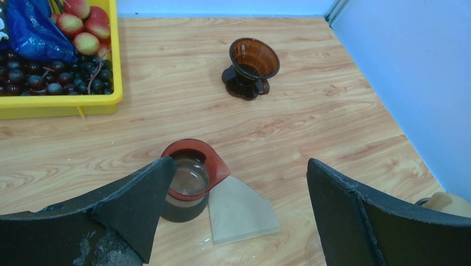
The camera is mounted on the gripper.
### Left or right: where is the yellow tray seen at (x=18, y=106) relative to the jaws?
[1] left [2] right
1

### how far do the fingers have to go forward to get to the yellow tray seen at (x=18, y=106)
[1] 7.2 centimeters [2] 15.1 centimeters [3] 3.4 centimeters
2

